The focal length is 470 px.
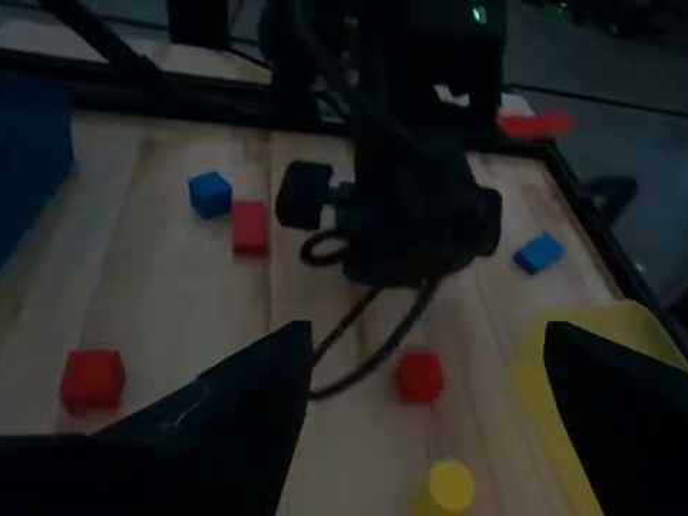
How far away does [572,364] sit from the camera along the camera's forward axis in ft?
0.292

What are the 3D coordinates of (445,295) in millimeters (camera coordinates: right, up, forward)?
(100, -37, 452)

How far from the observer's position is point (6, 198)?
1.276 feet

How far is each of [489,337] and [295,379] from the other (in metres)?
0.368

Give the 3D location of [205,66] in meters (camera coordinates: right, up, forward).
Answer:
(-0.184, 0.257, 0.647)

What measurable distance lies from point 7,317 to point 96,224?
10.8 centimetres

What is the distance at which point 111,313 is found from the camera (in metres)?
0.385

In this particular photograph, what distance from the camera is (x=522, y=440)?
36.4 cm

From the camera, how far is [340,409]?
14.15 inches

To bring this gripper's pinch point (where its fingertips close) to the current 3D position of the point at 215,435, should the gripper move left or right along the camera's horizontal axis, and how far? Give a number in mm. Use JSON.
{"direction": "left", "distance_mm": 37}

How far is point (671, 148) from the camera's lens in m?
2.612

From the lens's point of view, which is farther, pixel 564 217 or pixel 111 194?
pixel 564 217

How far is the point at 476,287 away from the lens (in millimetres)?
467

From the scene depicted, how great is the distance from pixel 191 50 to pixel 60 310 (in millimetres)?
439

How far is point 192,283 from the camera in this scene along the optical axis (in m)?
0.416

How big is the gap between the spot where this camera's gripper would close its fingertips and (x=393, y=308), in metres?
0.326

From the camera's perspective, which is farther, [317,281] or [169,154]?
[169,154]

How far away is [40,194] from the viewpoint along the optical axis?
17.03 inches

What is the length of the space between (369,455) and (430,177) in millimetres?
209

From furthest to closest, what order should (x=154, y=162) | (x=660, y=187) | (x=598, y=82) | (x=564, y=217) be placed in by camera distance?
(x=598, y=82), (x=660, y=187), (x=564, y=217), (x=154, y=162)

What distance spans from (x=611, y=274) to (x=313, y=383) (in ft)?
1.222

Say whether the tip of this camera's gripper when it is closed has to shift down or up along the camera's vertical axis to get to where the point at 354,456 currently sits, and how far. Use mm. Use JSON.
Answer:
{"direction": "down", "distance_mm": 124}

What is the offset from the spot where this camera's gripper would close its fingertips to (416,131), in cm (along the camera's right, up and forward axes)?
(2.0, 9.1, 15.5)

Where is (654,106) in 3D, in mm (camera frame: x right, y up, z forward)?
(2118, 1036, 2992)

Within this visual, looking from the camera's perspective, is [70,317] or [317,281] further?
[317,281]

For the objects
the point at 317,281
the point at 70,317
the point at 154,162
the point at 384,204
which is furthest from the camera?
the point at 154,162

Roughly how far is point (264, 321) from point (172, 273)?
9.3cm
